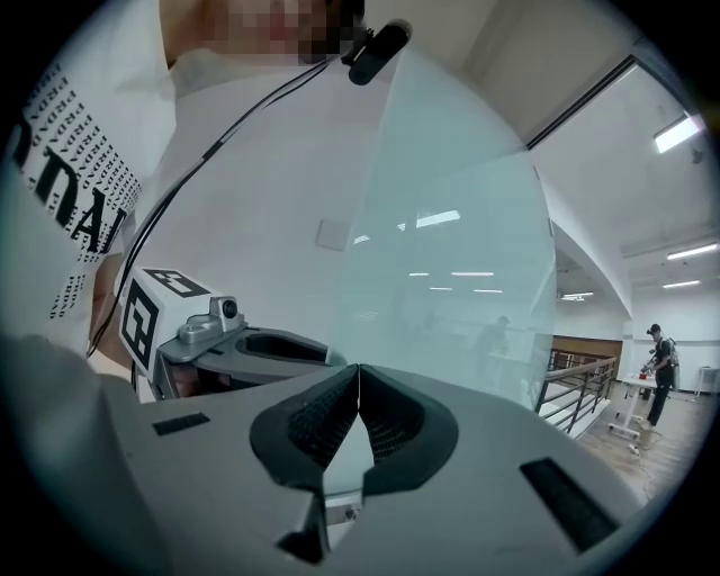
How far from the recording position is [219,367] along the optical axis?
0.271 ft

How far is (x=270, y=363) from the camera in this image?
102mm

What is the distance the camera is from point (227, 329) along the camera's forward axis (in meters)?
0.125

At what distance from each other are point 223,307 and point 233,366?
6.4cm

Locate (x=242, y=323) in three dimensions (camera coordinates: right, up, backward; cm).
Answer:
(-11.7, -3.7, -14.6)

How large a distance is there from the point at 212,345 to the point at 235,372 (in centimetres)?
3.6

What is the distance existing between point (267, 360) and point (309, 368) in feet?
0.101

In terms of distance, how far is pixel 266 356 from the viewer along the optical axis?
110 millimetres

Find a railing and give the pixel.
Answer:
(574,388)

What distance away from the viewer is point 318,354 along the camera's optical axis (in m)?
0.142

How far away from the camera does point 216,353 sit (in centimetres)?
9.4

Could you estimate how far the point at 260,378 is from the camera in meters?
0.089

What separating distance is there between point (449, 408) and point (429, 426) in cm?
1.5

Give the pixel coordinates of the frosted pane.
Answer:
(450, 282)

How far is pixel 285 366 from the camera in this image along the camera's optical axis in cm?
10.4

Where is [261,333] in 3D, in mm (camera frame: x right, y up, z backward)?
(-91, -44, -140)
